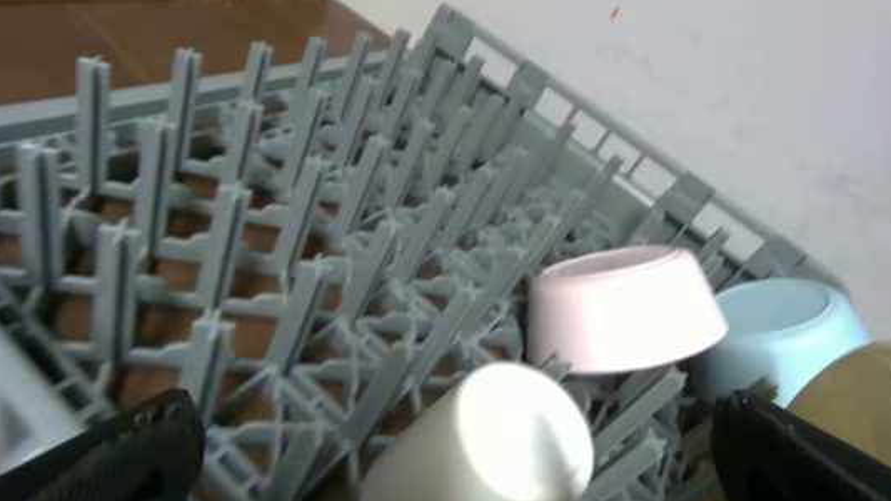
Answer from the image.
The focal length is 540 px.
Q: How far apart are the jaw tips and the cup at (624,314) in millimeters? No need to be exact.
A: 205 millimeters
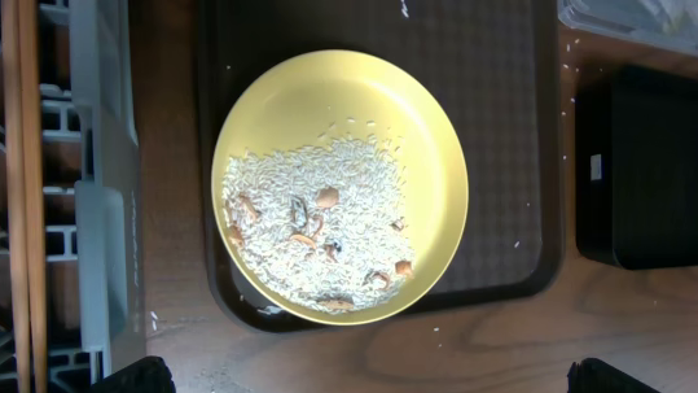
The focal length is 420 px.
Q: How far apart are the jaw tips and the yellow plate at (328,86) in millimeters? No need to be exact.
A: 240 millimeters
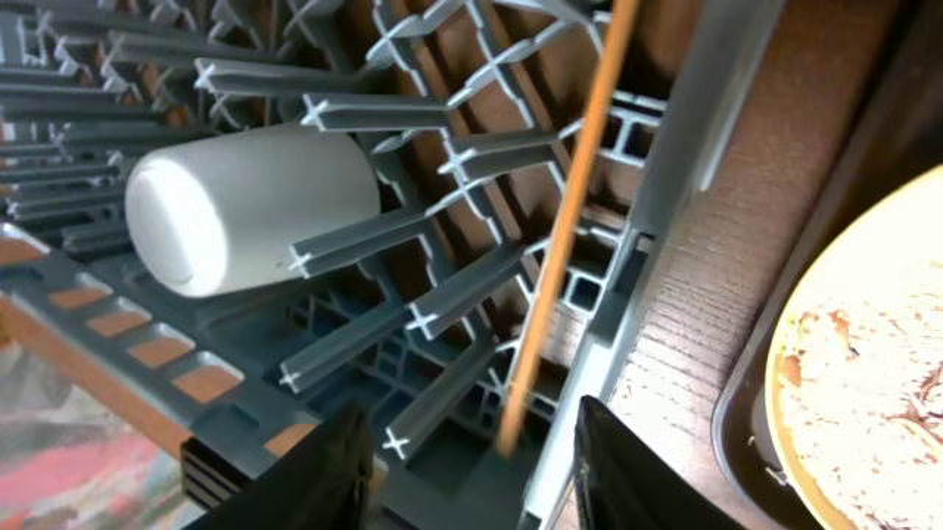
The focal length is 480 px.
Q: How far apart are the jaw tips and the black tray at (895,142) in millimeters? No need to be exact.
A: 172 millimeters
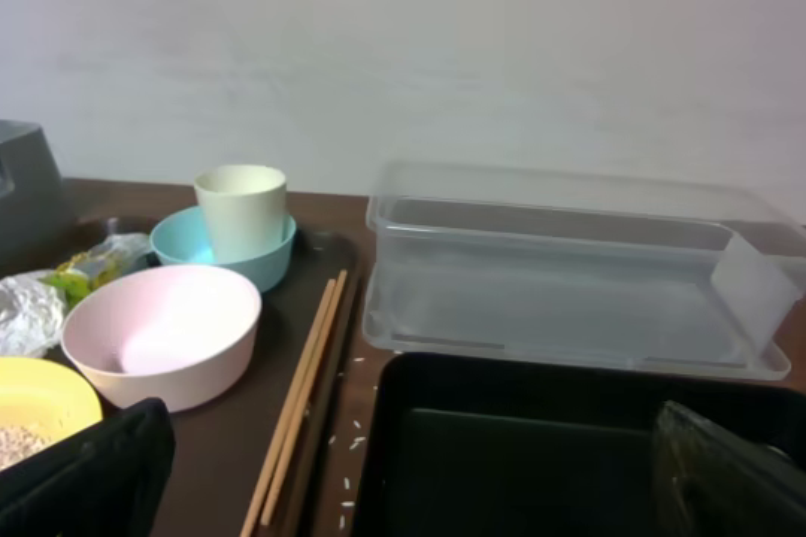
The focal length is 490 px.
Q: How far apart are the jaw tips and the white napkin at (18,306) in millimeters? No need to be exact.
A: 374 millimeters
